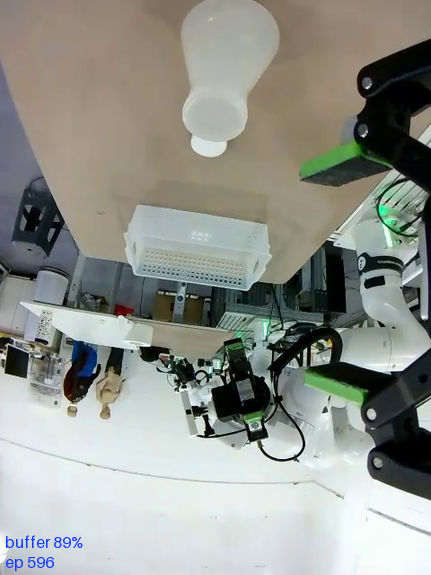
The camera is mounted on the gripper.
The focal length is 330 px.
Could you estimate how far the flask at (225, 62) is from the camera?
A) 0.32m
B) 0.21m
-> B)
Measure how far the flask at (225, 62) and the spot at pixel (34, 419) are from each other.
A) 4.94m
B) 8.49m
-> A)
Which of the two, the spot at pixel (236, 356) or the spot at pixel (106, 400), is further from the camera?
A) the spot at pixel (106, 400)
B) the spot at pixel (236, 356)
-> A)
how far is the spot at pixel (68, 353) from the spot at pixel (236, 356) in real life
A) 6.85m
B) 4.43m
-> B)
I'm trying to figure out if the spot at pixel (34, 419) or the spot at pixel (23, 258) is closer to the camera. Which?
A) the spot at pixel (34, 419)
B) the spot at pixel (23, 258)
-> B)
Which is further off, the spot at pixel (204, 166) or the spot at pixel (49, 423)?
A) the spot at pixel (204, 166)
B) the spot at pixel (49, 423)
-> B)
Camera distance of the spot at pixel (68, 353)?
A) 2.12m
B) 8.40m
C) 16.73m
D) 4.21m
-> D)
